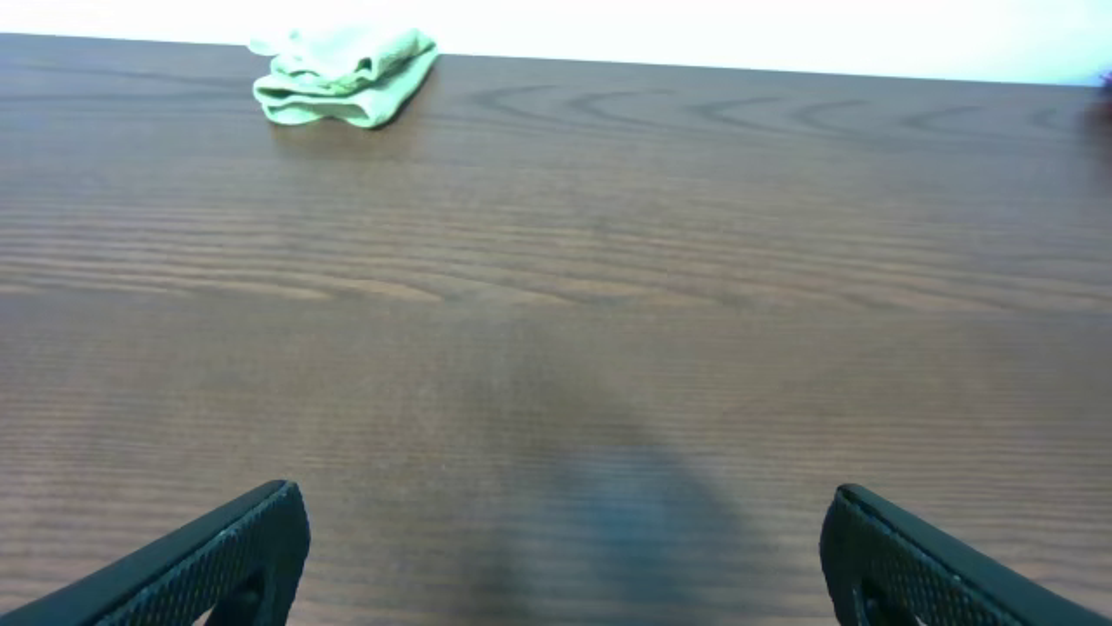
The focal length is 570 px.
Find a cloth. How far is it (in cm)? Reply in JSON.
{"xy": [350, 70], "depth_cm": 42.9}
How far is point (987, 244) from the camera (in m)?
0.39
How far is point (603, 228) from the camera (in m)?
0.38
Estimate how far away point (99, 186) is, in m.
0.37
